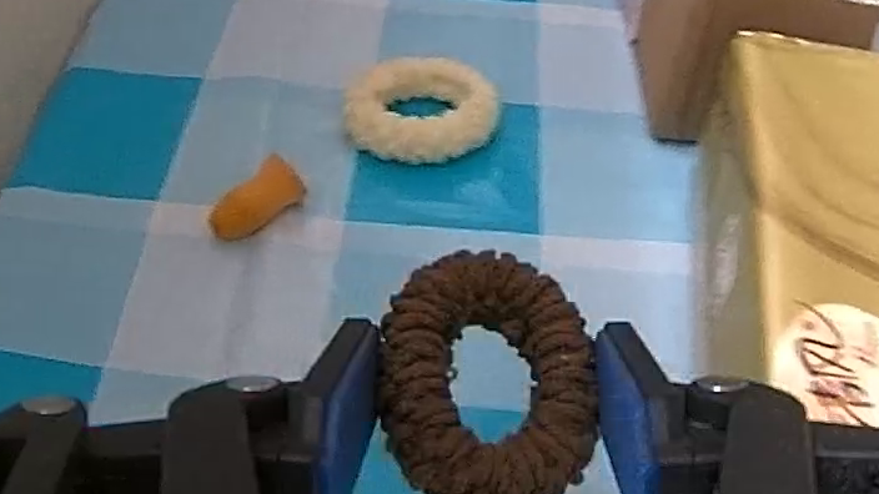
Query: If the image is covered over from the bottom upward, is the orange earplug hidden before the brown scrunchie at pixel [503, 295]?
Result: no
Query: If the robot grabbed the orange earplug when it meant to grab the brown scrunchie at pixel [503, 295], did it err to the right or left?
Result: left
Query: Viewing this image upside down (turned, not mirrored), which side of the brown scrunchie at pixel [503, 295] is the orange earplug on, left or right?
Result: right
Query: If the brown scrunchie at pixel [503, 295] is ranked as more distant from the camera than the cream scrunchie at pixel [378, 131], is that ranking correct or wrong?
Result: wrong
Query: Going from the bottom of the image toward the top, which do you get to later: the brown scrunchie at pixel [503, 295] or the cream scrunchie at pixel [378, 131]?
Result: the cream scrunchie
